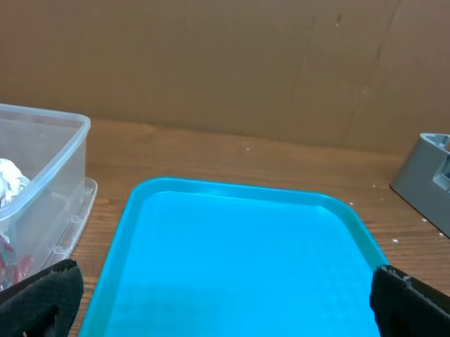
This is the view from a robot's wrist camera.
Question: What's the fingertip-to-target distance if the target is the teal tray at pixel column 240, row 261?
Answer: About 240 millimetres

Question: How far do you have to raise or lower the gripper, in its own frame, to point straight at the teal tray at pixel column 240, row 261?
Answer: Down: 160 millimetres

